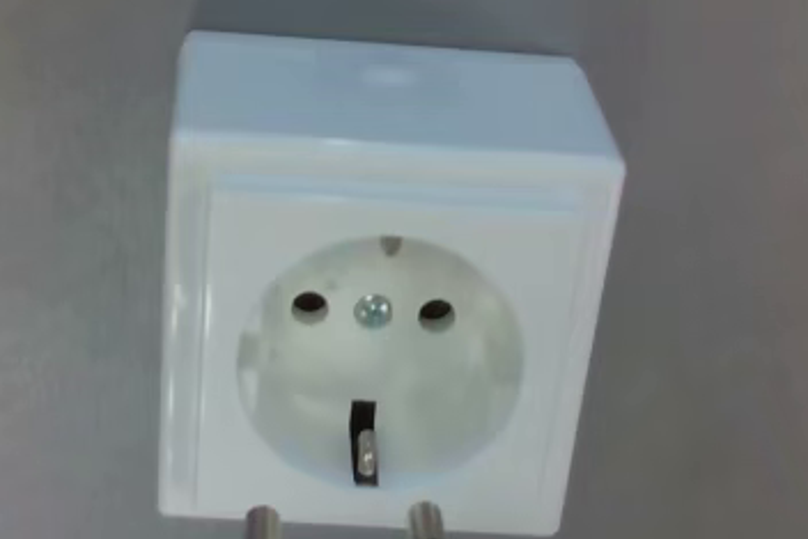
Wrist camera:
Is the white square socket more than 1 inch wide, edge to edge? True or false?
True
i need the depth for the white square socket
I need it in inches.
7.2 inches
